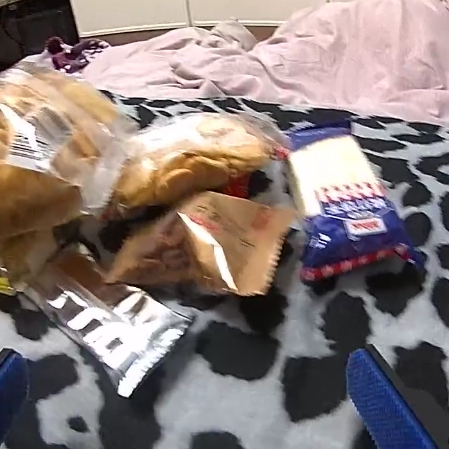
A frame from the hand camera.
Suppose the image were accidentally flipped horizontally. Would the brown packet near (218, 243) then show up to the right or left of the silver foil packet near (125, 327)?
Left
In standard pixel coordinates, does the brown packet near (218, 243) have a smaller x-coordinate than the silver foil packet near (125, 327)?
No
